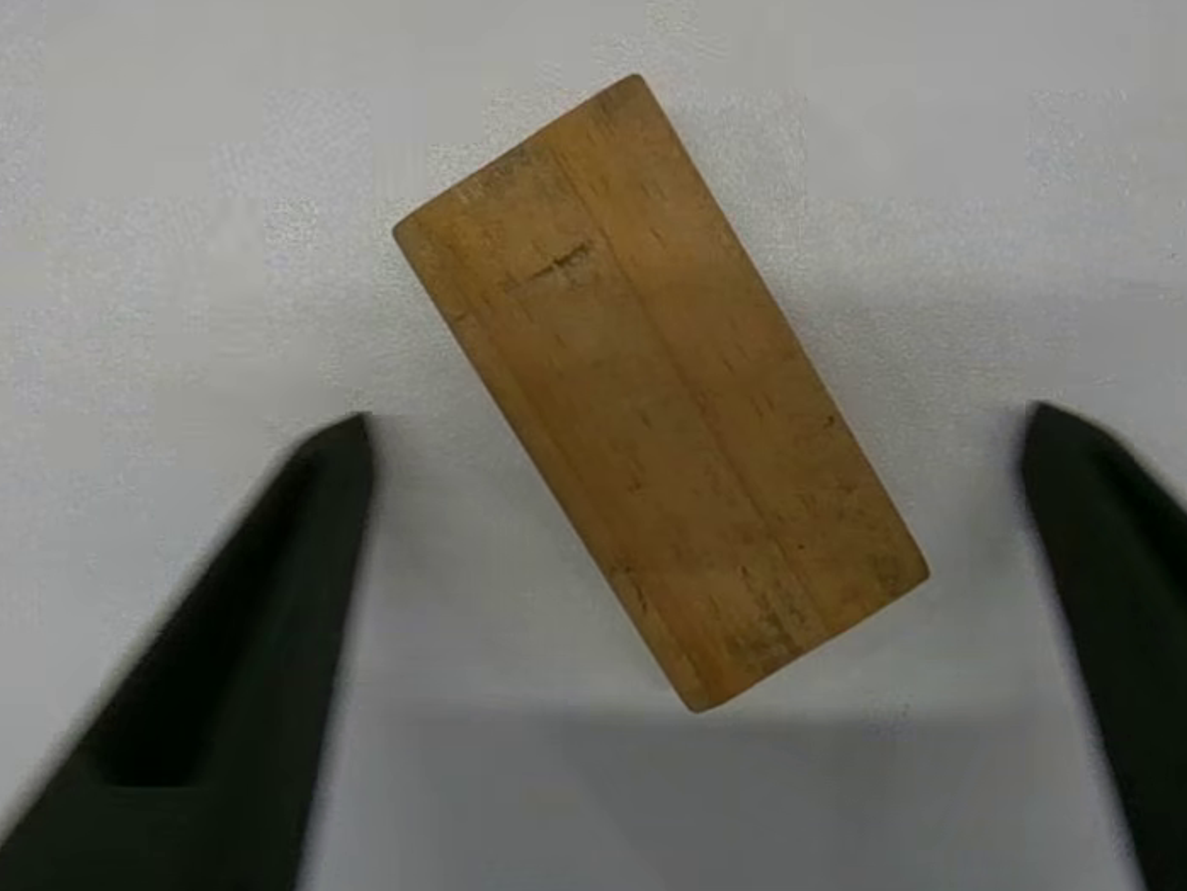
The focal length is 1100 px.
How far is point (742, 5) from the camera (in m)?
0.14
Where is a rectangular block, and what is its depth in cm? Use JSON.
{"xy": [660, 390], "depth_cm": 12.7}
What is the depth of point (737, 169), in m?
0.14
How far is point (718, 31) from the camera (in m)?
0.14
